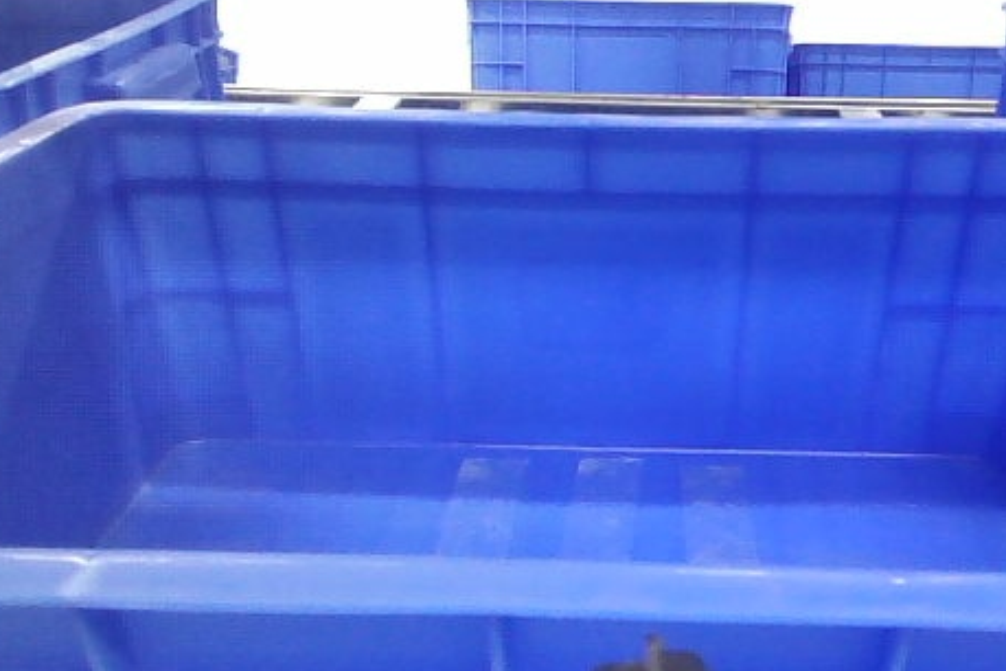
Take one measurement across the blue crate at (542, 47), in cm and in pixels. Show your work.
Real size: about 42.1 cm
Opposite edges: (471, 44), (786, 50)
Size in the image = sqrt((786 - 471)^2 + (50 - 44)^2) = 315 px
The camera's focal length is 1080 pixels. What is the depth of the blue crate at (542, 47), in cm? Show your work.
Depth = focal length * real size / size in the image = 1080 * 42.1 / 315 = 144.3 cm
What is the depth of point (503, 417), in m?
0.511
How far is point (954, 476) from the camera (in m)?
0.507
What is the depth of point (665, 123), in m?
0.444
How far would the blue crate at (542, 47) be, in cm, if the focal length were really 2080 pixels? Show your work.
Depth = focal length * real size / size in the image = 2080 * 42.1 / 315 = 278.0 cm
